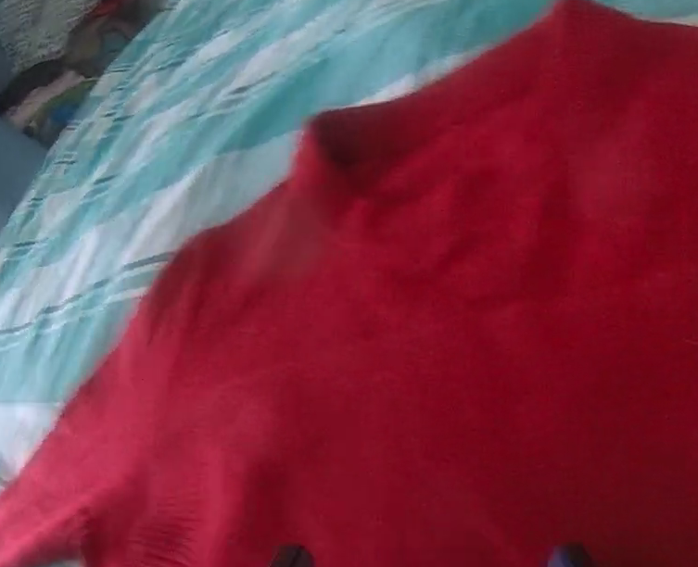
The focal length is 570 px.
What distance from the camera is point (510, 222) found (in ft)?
0.558

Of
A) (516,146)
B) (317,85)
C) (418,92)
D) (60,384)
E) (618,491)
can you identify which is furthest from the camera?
(60,384)

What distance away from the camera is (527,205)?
0.168 m

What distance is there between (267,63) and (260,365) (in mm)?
310

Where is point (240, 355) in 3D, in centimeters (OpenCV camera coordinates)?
(-4.6, 2.9, 23.6)

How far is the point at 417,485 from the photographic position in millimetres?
144

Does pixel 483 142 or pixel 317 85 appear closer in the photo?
pixel 483 142

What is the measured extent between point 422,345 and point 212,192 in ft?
0.726

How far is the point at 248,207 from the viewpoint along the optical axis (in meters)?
0.303

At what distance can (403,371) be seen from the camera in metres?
0.170

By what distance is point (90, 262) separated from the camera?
0.468 metres

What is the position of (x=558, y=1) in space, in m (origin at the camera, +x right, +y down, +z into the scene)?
(0.068, -0.105, 0.177)

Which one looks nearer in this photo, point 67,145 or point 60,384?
point 60,384

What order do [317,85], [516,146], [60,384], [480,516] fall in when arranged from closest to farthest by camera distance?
1. [480,516]
2. [516,146]
3. [317,85]
4. [60,384]

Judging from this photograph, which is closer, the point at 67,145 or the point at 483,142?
the point at 483,142

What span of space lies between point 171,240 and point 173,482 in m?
0.172

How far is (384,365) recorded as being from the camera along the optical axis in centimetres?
17.6

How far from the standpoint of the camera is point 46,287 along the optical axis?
0.560 meters

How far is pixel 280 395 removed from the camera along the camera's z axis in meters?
0.203

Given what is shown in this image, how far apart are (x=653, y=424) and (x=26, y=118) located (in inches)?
86.84

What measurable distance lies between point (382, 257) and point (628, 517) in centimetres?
12.8

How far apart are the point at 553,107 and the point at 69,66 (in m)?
2.208

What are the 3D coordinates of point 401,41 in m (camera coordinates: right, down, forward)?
(0.024, -0.133, 0.289)
